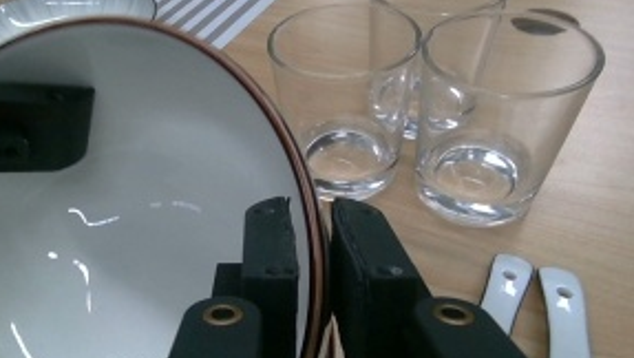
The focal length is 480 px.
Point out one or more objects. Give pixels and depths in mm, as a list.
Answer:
- bowl (80,277): 152 mm

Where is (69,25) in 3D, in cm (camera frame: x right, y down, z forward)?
(-5.6, -3.5, 10.5)

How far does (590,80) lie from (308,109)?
0.378ft

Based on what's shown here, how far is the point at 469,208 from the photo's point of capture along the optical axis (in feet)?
0.820

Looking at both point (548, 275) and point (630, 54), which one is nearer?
point (548, 275)

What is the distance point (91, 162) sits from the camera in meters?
0.142

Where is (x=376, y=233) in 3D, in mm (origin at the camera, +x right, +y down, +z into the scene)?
(11, 10, 88)

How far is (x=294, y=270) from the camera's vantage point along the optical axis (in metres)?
0.075

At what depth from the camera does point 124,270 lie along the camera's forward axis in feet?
0.505

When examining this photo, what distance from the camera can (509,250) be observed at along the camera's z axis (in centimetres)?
24.6

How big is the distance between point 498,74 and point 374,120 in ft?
0.250

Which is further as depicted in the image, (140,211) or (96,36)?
(140,211)

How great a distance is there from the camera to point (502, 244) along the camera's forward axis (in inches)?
9.82

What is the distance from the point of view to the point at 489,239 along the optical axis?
25.2 centimetres

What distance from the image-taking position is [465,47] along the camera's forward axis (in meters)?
0.253

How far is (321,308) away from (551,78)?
20.5cm

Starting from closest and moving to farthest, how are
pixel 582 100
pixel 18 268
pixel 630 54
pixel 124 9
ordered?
pixel 18 268 → pixel 582 100 → pixel 630 54 → pixel 124 9

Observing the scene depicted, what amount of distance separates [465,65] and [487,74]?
1.5 cm
